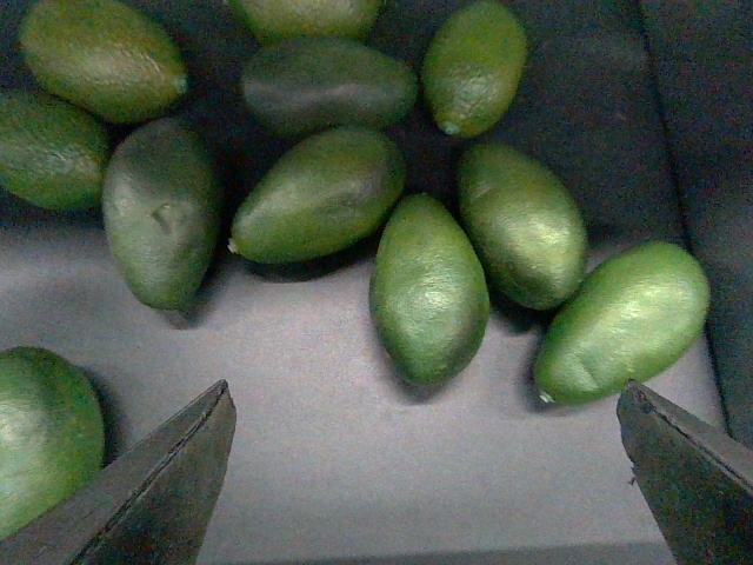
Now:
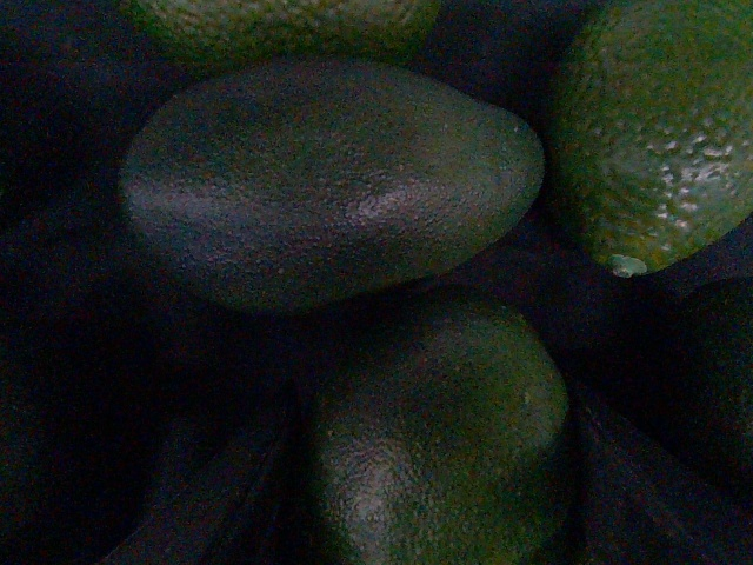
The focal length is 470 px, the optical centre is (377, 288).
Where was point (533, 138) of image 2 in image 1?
[414, 81]
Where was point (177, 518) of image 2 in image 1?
on the gripper
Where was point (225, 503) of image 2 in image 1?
on the gripper
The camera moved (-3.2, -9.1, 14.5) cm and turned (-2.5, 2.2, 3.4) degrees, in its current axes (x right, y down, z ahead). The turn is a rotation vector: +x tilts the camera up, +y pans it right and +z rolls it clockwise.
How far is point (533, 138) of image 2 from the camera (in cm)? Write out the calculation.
Match in image 1: (414, 81)
Lens distortion: small
Corrected for the turn = (414, 81) rotated by (2.5, -2.2, -3.4) degrees = (383, 55)
Disparity in x = 383 − 533 = -150 px
Pixels from centre = 383 − 377 = 6 px
Depth = (focal length × move right − pixels from centre × move ahead) ÷ disparity = (470 × (-3.2) − 6 × 14.5) ÷ (-150) = (-1504 − 87) ÷ (-150) = -1591 ÷ (-150) = 10.6 cm
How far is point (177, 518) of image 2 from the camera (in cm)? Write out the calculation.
Match in image 1: it moves with the camera, so can't triangulate
Estimated depth ≈ 6.2 cm
